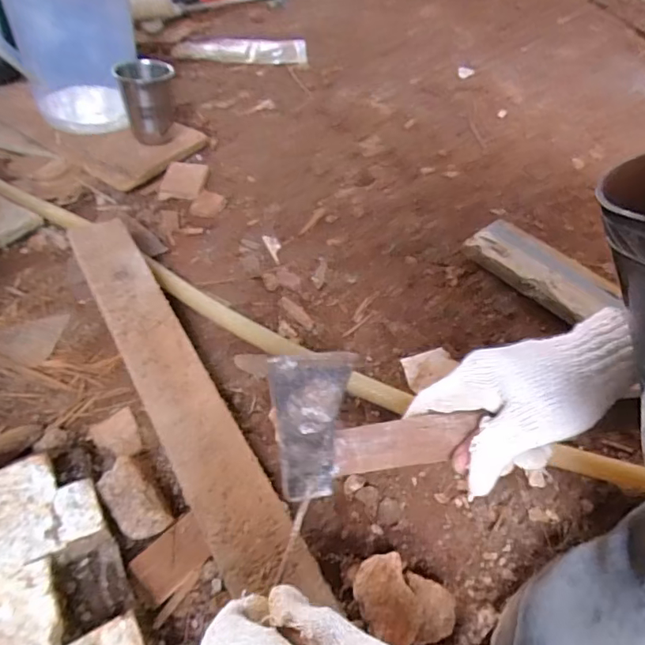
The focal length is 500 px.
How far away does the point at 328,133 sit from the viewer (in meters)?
0.765

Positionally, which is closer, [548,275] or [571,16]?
[548,275]

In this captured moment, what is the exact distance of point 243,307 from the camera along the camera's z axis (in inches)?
20.98

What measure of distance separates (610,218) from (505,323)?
1.070ft

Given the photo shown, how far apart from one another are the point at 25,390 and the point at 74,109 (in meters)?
0.431

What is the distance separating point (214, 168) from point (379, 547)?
53.6 cm

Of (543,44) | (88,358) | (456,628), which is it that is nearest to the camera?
(456,628)

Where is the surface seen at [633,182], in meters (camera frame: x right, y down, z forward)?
(0.152, -0.068, 0.245)

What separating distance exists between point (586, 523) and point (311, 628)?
28.9 centimetres

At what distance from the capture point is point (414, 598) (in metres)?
0.336

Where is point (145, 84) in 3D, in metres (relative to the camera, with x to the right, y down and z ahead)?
(-0.225, -0.304, 0.638)

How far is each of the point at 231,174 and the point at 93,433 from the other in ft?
1.351

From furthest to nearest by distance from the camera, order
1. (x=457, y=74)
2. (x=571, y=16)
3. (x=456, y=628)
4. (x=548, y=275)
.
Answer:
1. (x=571, y=16)
2. (x=457, y=74)
3. (x=548, y=275)
4. (x=456, y=628)

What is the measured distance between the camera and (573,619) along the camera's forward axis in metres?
0.328

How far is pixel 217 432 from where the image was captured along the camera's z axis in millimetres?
390

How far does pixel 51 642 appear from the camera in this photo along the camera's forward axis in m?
0.291

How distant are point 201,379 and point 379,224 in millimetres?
329

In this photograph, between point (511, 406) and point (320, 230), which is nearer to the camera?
point (511, 406)

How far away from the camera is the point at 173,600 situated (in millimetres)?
351

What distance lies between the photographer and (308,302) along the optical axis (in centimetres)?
54.9

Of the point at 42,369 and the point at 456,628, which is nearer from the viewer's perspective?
the point at 456,628

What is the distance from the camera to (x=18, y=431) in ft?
1.363

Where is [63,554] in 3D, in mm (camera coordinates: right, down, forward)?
(-170, 152, 328)
